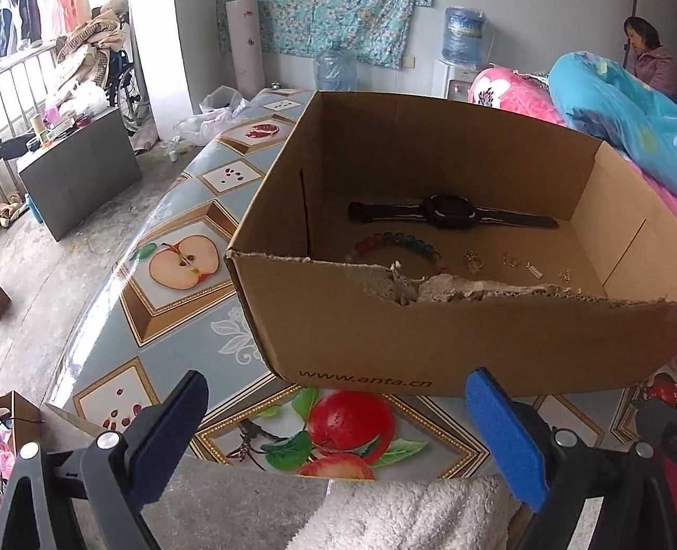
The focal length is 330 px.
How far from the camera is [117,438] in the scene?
60 mm

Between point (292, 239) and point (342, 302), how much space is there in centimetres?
8.6

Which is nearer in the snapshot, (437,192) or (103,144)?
(437,192)

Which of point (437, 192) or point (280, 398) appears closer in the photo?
point (280, 398)

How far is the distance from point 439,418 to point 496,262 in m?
0.15

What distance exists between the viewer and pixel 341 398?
0.19 meters

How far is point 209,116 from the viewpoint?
4.844ft

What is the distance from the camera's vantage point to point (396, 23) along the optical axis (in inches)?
61.63

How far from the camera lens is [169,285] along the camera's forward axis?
244 millimetres

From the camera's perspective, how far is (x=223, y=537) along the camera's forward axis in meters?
0.45

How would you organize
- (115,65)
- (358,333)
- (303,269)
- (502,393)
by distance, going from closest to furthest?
1. (502,393)
2. (303,269)
3. (358,333)
4. (115,65)

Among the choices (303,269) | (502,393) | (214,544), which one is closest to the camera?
(502,393)

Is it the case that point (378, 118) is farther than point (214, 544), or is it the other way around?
point (214, 544)

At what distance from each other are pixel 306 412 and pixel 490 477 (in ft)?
0.40

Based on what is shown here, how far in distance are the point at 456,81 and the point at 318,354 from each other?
2.09 meters

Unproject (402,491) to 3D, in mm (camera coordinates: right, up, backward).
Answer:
(39, -131, -162)

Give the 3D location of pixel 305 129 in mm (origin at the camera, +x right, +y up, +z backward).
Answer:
(-24, 107, -219)

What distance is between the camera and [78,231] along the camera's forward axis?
3.586 feet

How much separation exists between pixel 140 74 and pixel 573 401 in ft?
7.67

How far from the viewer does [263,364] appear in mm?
204

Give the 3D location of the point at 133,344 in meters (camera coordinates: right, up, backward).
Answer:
(-0.155, -0.051, -0.205)

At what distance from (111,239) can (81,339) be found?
109.3cm

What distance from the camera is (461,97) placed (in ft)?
5.74
